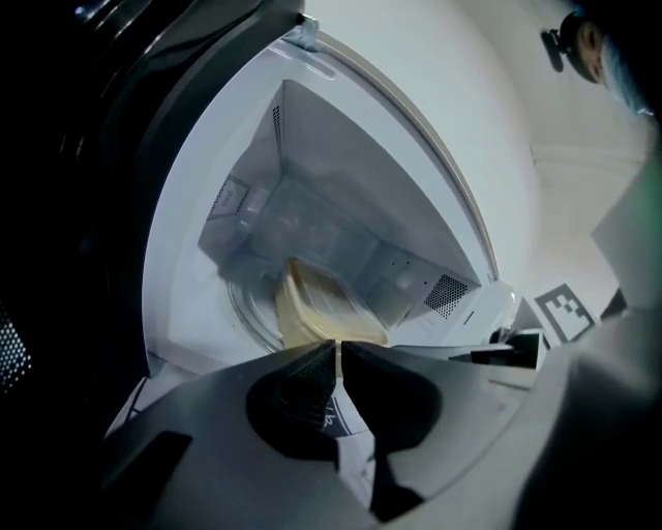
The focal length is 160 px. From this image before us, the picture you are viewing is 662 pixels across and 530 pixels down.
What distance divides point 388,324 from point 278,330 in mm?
200

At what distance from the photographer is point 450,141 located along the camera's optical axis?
409 mm

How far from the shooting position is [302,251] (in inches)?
14.15

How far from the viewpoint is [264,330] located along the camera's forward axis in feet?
0.451

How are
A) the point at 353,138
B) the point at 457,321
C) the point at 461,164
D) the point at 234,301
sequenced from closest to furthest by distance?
1. the point at 353,138
2. the point at 234,301
3. the point at 457,321
4. the point at 461,164

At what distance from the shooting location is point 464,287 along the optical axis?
0.599 feet

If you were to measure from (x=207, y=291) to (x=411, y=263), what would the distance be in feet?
1.048

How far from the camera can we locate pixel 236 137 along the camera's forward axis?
0.058m

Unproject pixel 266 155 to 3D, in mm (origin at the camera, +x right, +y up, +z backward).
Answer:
(-67, 110, -132)

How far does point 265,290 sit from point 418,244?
9.36 inches

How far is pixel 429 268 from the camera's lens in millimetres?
246

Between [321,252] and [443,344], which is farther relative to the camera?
[321,252]

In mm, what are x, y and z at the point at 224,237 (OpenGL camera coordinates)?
(-158, 40, -201)

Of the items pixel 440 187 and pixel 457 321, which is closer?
pixel 440 187

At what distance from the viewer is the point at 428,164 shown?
0.082 meters

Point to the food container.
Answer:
(316, 311)

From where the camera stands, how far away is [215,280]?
0.153 m

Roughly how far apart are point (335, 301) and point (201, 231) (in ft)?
0.487
